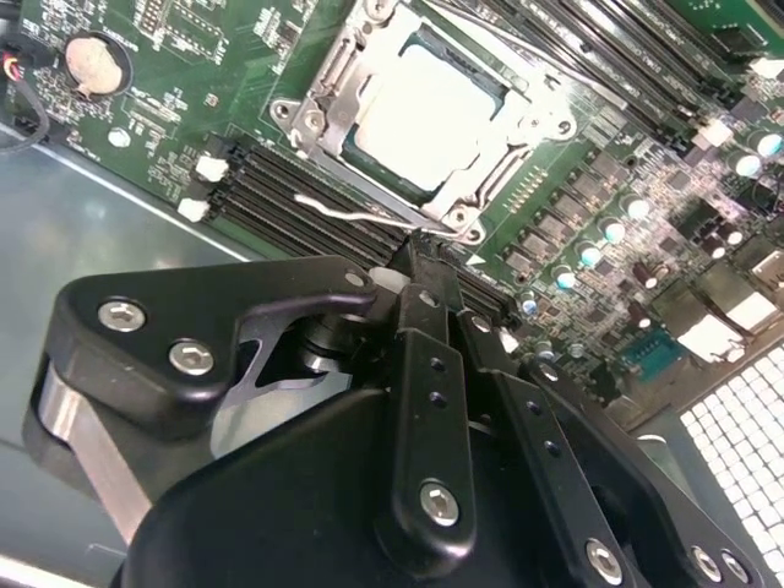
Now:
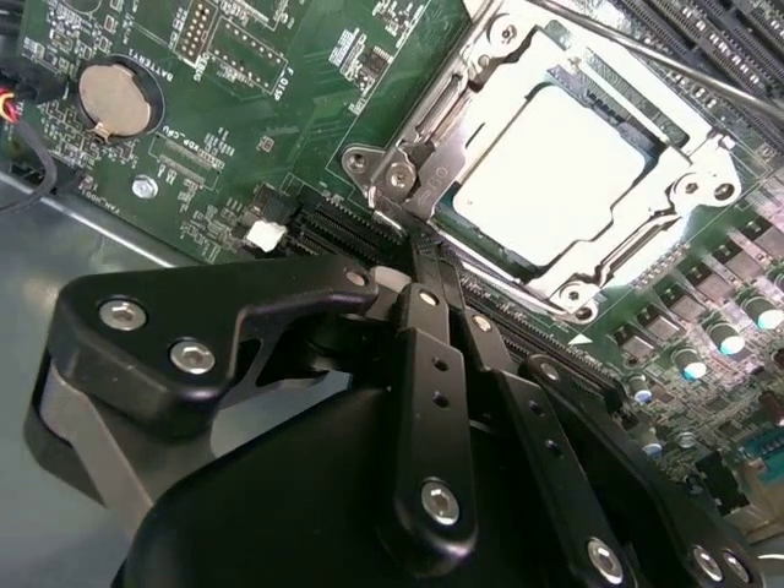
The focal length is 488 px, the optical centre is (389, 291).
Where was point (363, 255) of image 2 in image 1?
[290, 188]
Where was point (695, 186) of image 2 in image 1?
[537, 122]
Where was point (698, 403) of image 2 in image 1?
[581, 316]
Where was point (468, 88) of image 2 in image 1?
[356, 49]
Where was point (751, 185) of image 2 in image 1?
[584, 122]
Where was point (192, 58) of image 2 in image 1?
[152, 32]
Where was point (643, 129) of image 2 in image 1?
[492, 78]
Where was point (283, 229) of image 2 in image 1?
[225, 164]
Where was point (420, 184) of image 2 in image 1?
[329, 126]
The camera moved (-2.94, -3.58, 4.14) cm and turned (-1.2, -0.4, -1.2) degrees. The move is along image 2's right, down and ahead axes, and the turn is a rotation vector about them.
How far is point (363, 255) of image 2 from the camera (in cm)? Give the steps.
In image 1: (290, 188)
Lens distortion: small
With the camera's turn undone = (290, 188) rotated by (1.2, 0.4, 1.2) degrees = (295, 175)
Parallax in y = 175 − 255 = -80 px
Pixels from centre = 175 − 291 = -116 px
Depth = (focal length × move down − pixels from centre × move ahead) ÷ parallax = (488 × (-3.58) − (-116) × 4.14) ÷ (-80) = (-1747.04 − (-480.24)) ÷ (-80) = -1266.8 ÷ (-80) = 15.8 cm
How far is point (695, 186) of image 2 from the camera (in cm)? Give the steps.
In image 1: (537, 122)
Lens distortion: small
With the camera's turn undone = (537, 122) rotated by (1.2, 0.4, 1.2) degrees = (546, 113)
Parallax in x = 546 − 695 = -149 px
Pixels from centre = 546 − 389 = 157 px
Depth = (focal length × move right − pixels from centre × move ahead) ÷ parallax = (488 × (-2.94) − 157 × 4.14) ÷ (-149) = (-1434.72 − 649.98) ÷ (-149) = -2084.7 ÷ (-149) = 14.0 cm
